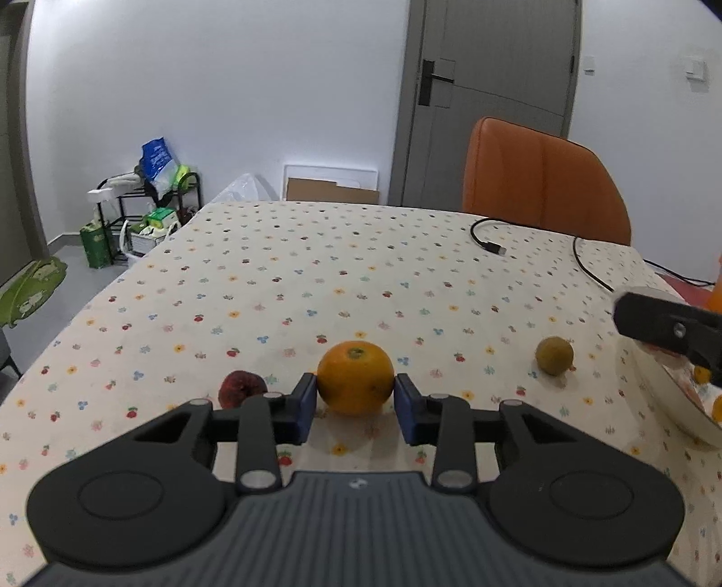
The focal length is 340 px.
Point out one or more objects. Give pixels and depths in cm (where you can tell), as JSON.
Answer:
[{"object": "small green-brown fruit", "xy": [554, 356], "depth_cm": 19.2}, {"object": "dotted tablecloth", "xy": [316, 280], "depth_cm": 27.1}, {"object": "orange chair", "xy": [542, 181], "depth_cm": 58.3}, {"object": "dark red fruit", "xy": [242, 389], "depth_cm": 14.8}, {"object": "black USB cable", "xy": [490, 244]}]

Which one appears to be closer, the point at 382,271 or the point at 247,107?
the point at 382,271

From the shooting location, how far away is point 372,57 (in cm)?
123.9

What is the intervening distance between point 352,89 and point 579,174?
3.773ft

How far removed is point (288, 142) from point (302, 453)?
1610 millimetres

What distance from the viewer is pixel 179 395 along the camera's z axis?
16.2 centimetres

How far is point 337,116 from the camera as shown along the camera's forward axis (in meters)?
1.41

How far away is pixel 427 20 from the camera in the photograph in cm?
110.2

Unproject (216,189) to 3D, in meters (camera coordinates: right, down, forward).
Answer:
(-0.754, -0.599, 1.611)

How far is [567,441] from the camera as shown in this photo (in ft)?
0.23

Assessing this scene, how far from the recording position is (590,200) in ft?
1.92

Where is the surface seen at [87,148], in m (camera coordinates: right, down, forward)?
(-1.706, -0.965, 1.432)

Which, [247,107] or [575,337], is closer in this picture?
[575,337]

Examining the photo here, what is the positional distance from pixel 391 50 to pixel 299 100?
493 millimetres

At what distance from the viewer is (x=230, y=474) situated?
129 mm

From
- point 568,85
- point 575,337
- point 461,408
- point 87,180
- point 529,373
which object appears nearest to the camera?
point 461,408

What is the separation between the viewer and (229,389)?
14.7 centimetres

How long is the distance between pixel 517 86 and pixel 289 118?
1.12 m
